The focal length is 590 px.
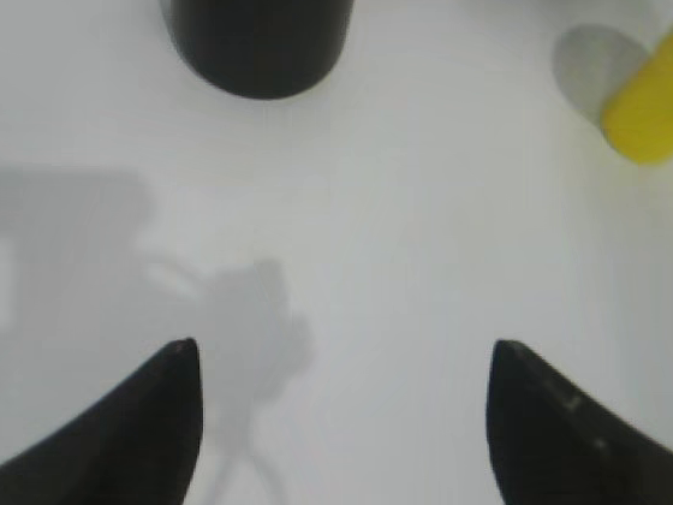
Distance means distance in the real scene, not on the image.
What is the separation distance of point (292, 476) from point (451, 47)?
0.245 m

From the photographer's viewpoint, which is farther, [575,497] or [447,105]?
[447,105]

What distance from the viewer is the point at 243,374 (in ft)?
0.860

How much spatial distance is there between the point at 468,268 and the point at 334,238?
2.71 inches

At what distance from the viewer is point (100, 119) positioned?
0.286m

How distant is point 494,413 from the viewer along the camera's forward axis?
117mm

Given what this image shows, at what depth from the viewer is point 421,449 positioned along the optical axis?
0.266m

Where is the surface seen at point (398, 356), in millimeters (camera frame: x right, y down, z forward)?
(29, 48, 277)

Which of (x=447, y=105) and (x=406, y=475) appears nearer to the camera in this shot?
(x=406, y=475)

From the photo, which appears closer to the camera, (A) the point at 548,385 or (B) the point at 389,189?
(A) the point at 548,385

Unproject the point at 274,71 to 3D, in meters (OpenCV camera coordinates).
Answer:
(-0.030, -0.088, 0.285)

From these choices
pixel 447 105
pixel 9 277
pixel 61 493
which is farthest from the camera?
pixel 447 105

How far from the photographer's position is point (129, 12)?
30.8 cm

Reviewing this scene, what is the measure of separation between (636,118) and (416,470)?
213mm

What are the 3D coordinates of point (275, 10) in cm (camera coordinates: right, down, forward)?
(-2.6, -10.3, 24.7)

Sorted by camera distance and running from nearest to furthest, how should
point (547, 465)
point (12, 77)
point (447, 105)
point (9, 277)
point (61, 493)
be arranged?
1. point (61, 493)
2. point (547, 465)
3. point (9, 277)
4. point (12, 77)
5. point (447, 105)

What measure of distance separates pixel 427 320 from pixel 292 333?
0.065 meters

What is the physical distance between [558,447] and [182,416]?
6.3 cm

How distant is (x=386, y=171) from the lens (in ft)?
1.004

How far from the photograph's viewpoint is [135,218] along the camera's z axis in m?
0.274

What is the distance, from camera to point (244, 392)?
260 mm

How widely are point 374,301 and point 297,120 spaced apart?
102 mm

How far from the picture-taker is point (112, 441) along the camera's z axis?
81 millimetres
